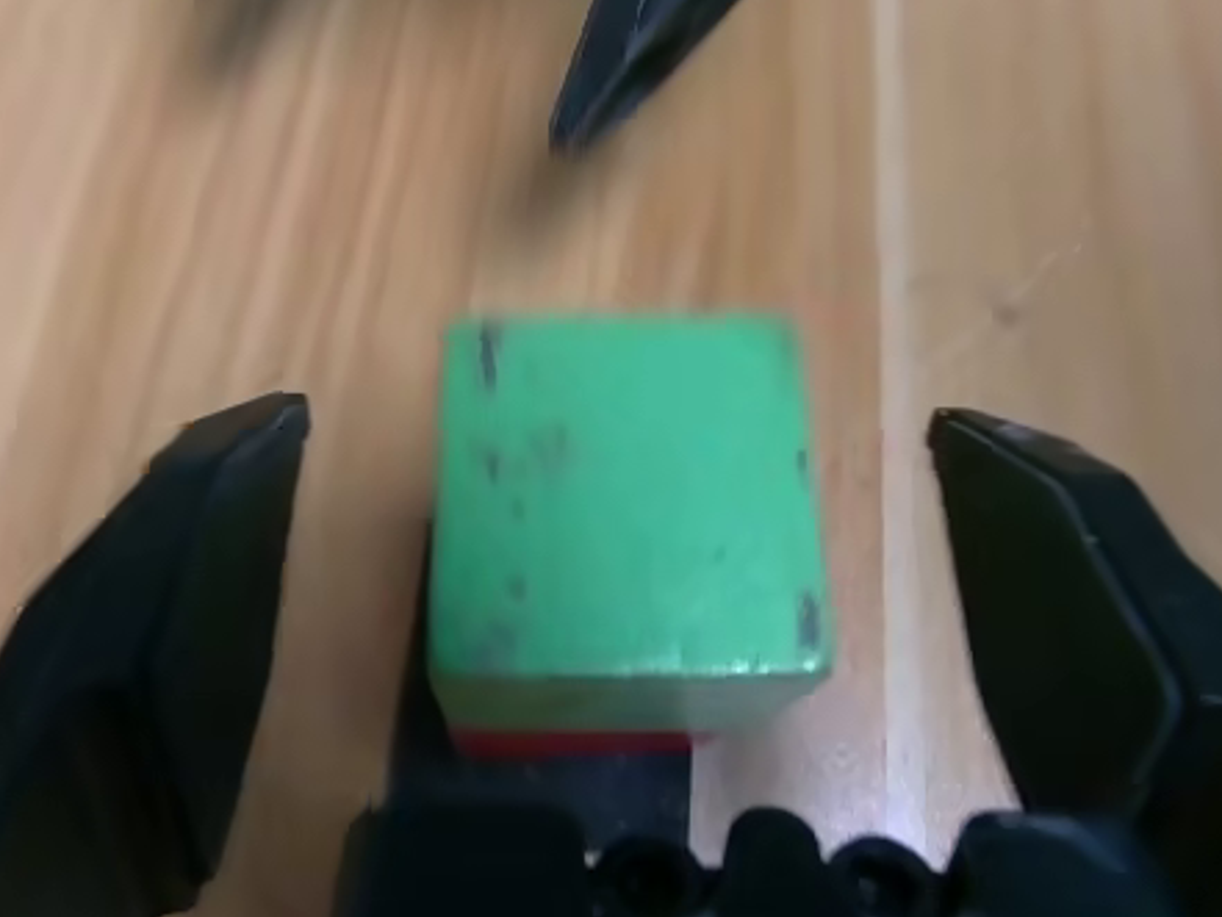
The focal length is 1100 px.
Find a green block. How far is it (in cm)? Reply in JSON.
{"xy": [624, 494], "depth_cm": 11.8}
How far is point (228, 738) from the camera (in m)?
0.09
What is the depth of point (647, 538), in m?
0.12
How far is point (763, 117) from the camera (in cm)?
24.0
